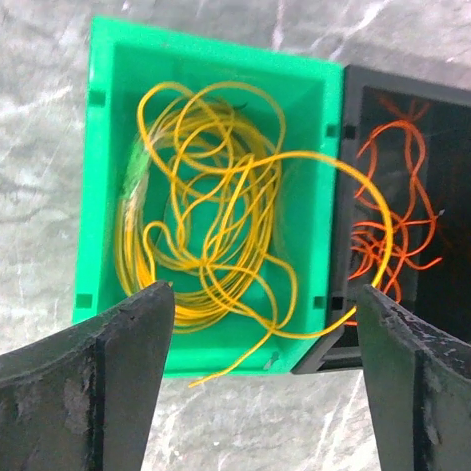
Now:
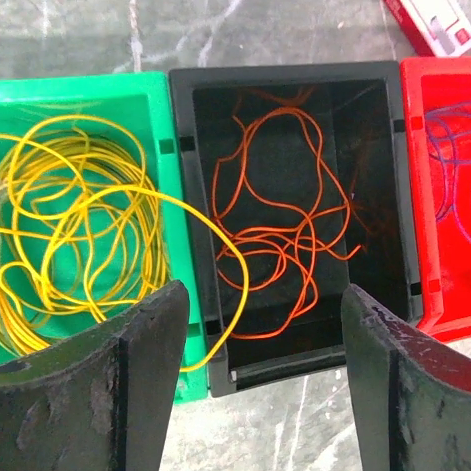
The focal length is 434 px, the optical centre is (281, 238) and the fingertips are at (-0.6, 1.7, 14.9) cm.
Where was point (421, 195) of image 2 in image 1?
out of view
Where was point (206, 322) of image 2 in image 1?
[332, 297]
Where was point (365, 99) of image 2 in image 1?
out of view
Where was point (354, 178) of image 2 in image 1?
[442, 198]
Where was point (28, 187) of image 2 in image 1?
[189, 141]
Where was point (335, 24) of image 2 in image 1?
[445, 58]
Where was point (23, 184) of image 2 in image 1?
[186, 137]
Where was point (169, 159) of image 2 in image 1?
[331, 143]
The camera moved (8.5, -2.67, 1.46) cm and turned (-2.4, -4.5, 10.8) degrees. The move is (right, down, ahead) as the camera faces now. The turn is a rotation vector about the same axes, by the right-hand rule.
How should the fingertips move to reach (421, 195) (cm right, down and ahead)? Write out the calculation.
In image 1: out of view, so can't triangulate
Depth ≈ 23.3 cm
Right of the camera = (x − centre x) × depth ÷ focal length = (421 − 281) × 23.3 ÷ 434 = 7.5 cm
Down from the camera = (y − centre y) × depth ÷ focal length = (195 − 238) × 23.3 ÷ 434 = -2.3 cm
Offset = (right, down, depth) − fingertips = (7.5, -2.3, 23.3) − (-0.6, 1.7, 14.9) = (8.1, -4.0, 8.4) cm
Between the fingers? no
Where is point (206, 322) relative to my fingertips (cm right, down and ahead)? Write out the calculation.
In image 1: (332, 297)
Lens distortion: small
Corrected for the turn = (332, 297) rotated by (2.4, 4.5, -10.8) degrees = (375, 265)
Shift in x = 375 − 206 = 169 px
Pixels from centre = 375 − 281 = 94 px
Depth = (focal length × move right − pixels from centre × move ahead) ÷ shift = (434 × 8.5 − 94 × 1.46) ÷ 169 = (3689 − 137.24) ÷ 169 = 3551.76 ÷ 169 = 21.0 cm
Right of the camera = (x − centre x) × depth ÷ focal length = (206 − 281) × 21.0 ÷ 434 = -3.6 cm
Down from the camera = (y − centre y) × depth ÷ focal length = (322 − 238) × 21.0 ÷ 434 = 4.1 cm
Offset = (right, down, depth) − fingertips = (-3.6, 4.1, 21.0) − (-0.6, 1.7, 14.9) = (-3.0, 2.4, 6.1) cm
Between the fingers? no
